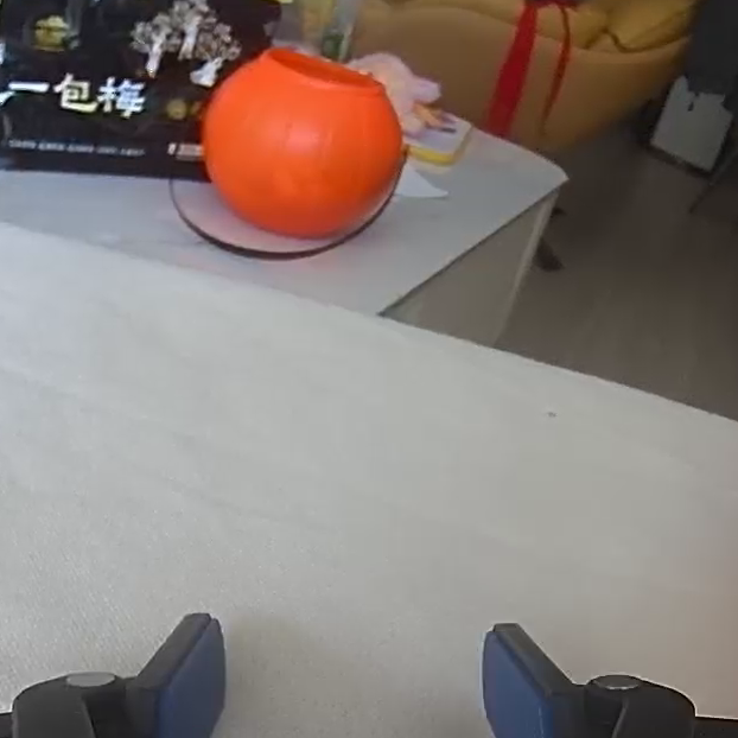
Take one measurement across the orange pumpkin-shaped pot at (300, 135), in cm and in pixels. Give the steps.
True span ≈ 15.3 cm
Edges: (206, 115), (396, 178)
Span in pixels = √((396 − 206)² + (178 − 115)²) = 200 px
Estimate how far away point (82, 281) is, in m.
0.28
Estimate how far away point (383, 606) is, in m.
0.20
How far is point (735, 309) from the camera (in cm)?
227.2
